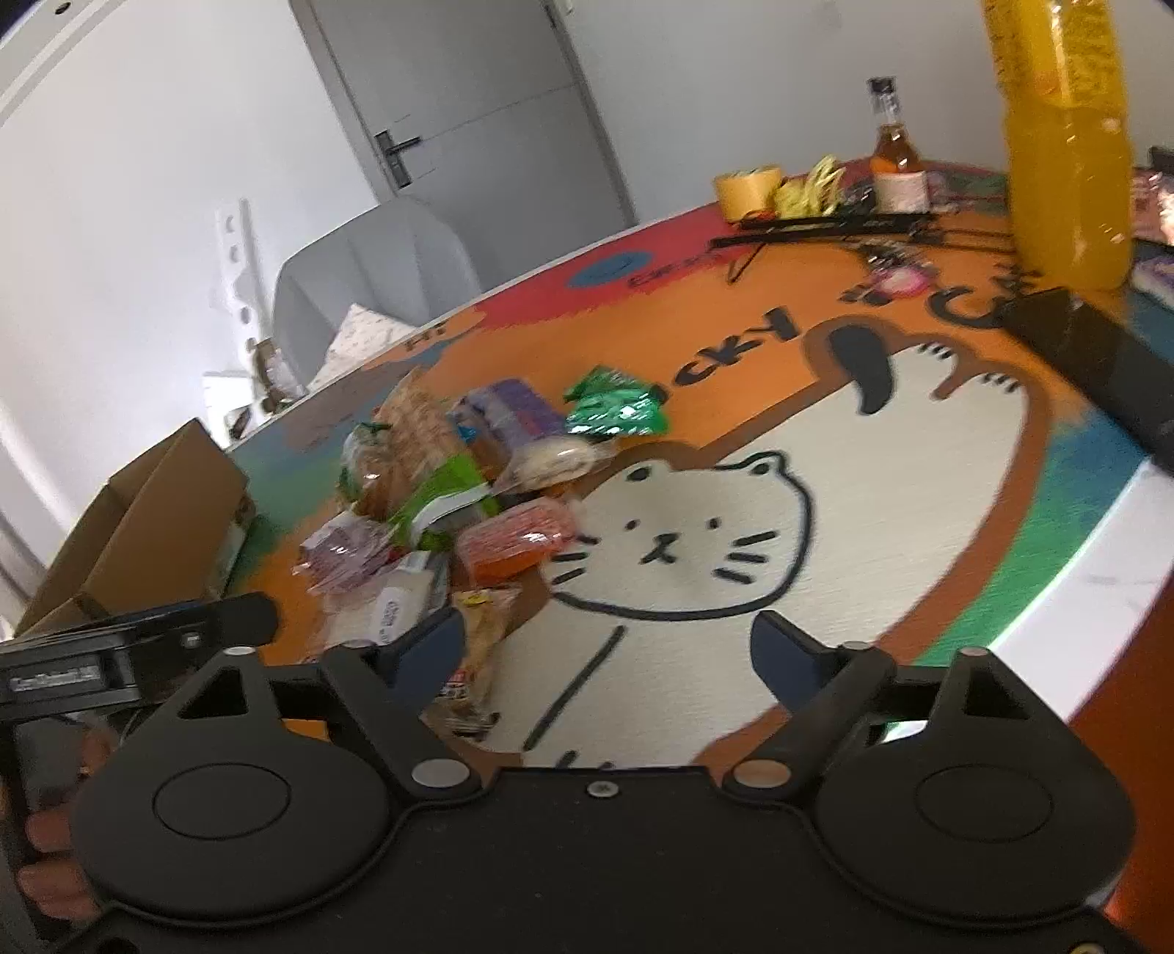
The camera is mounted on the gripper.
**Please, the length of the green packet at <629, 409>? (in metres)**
Roughly 0.048 metres

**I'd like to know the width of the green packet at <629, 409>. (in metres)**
Roughly 0.024 metres

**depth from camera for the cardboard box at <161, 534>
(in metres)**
Roughly 0.276 metres

